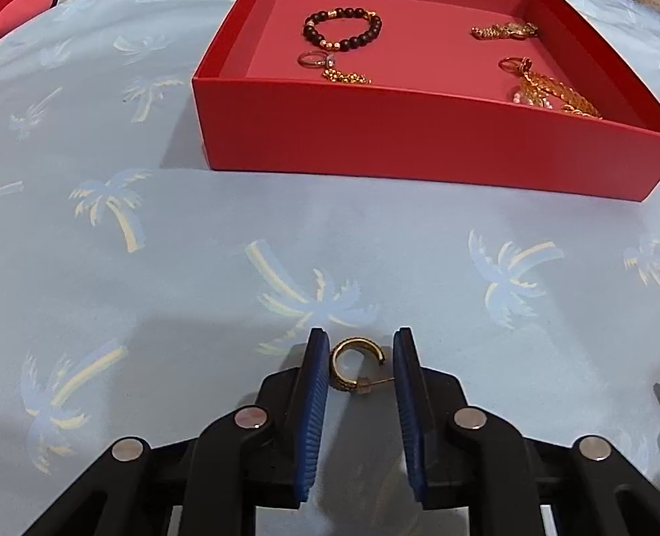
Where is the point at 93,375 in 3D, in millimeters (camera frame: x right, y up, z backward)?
(-80, -38, -120)

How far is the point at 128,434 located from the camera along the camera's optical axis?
4.33 inches

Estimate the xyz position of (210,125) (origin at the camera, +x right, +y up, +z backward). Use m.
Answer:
(-0.050, 0.058, -0.157)

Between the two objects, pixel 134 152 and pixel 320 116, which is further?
pixel 134 152

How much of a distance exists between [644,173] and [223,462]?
0.226 m

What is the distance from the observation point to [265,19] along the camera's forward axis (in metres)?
0.261

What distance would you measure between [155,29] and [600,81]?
0.337 m

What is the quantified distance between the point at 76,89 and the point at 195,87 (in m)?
0.155

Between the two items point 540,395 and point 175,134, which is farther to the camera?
point 175,134

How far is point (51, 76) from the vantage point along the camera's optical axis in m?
0.233

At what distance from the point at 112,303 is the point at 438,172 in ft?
0.478

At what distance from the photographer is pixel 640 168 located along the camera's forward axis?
0.164 m

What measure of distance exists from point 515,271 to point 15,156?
269 mm

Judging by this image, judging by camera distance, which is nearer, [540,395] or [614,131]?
[540,395]

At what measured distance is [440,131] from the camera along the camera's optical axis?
0.156 metres

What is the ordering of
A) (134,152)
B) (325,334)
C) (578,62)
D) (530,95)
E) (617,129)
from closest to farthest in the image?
(325,334), (617,129), (134,152), (530,95), (578,62)

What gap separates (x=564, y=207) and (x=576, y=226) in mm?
12

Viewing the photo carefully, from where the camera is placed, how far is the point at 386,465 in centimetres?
11.1

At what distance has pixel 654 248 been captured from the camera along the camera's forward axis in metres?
0.166

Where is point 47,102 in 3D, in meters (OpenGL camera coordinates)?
(-0.194, 0.105, -0.213)

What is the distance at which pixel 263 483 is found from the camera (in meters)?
0.071

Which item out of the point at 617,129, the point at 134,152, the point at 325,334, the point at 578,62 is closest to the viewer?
the point at 325,334

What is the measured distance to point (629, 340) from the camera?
13.5 centimetres
